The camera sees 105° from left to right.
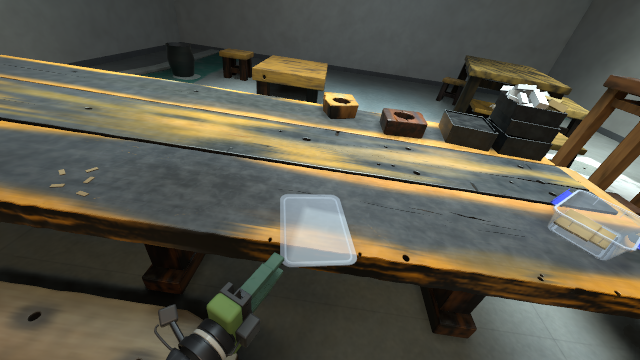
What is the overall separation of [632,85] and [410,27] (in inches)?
173.06

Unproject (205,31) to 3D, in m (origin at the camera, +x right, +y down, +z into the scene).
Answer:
(-2.705, -3.508, 5.890)

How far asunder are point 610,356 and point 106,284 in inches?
97.94

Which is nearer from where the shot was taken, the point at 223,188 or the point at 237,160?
the point at 223,188

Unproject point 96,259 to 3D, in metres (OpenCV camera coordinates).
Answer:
(-1.169, 0.416, 1.304)

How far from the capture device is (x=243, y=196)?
2.357 feet

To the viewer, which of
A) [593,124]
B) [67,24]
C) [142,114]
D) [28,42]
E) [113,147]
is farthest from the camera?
[67,24]

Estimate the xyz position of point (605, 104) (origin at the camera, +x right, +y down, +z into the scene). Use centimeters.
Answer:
(251.2, -66.4, 219.4)

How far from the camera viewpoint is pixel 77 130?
911 mm

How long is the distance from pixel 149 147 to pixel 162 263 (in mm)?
619

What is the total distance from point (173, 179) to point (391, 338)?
1.15m

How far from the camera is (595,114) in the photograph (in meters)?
2.26

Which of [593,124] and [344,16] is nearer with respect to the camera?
[593,124]

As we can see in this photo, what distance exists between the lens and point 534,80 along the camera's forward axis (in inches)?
124.39

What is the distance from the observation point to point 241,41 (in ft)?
19.50

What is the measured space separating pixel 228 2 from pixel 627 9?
7.54m

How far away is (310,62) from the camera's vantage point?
4.23 meters

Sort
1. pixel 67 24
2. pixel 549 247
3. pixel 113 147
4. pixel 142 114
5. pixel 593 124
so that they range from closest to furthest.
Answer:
pixel 549 247 < pixel 113 147 < pixel 142 114 < pixel 593 124 < pixel 67 24

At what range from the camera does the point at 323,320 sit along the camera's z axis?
1195 millimetres

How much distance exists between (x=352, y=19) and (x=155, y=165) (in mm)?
6004

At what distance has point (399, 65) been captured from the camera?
19.482ft

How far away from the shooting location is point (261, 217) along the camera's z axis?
25.94 inches

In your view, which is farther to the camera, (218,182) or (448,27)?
(448,27)
